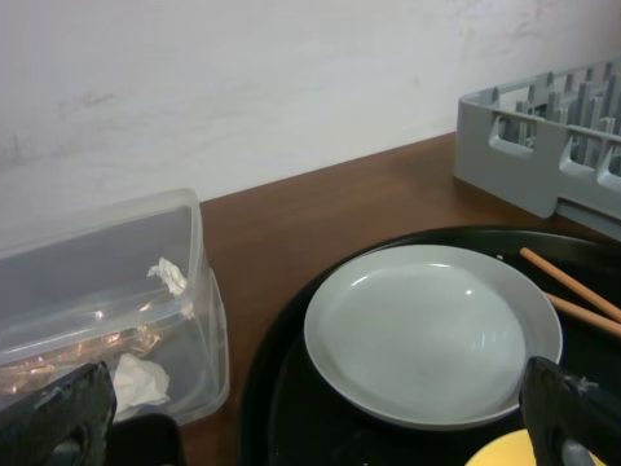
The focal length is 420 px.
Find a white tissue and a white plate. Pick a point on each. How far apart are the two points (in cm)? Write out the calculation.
White tissue: pixel (140, 379), depth ≈ 27.7 cm
White plate: pixel (430, 319), depth ≈ 34.6 cm
Offset in the image plane ≈ 21.1 cm
Depth offset = 34.6 - 27.7 = 6.9 cm
Distance = √(offset in the image plane² + depth offset²) = √(21.1² + 6.9²) = 22.2 cm
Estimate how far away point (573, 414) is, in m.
0.076
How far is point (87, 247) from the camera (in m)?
0.393
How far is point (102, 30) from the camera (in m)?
0.489
